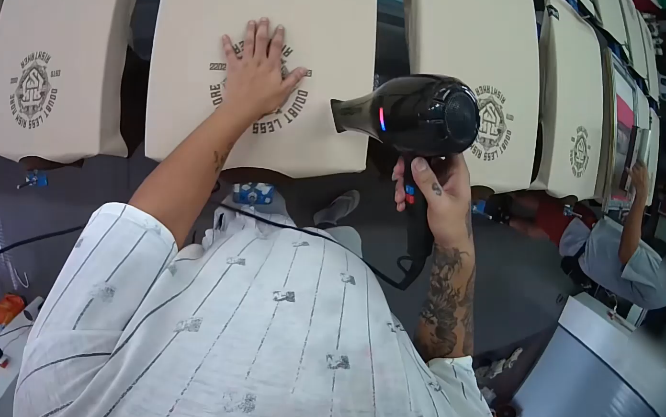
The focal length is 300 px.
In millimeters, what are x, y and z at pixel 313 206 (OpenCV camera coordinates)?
(-92, -9, 1387)

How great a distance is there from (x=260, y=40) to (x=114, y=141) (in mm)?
350

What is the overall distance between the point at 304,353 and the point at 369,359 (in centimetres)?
6.6

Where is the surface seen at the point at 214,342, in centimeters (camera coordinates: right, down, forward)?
(-8.5, 10.3, 19.1)

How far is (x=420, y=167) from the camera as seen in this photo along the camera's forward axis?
0.29 metres

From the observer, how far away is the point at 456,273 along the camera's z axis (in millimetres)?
330

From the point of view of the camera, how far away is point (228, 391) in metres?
0.16

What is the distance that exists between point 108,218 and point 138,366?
176mm

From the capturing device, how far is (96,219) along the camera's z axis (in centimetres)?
23.7

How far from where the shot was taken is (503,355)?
2.28m

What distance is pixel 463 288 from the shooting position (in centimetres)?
33.5

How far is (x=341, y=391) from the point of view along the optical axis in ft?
0.66

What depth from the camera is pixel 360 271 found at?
38.4cm

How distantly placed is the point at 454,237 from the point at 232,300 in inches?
9.37

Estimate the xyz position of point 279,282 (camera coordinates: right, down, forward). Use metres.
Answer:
(-0.053, 0.077, 0.293)

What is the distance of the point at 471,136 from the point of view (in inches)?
10.01

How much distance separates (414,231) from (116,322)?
0.32 metres
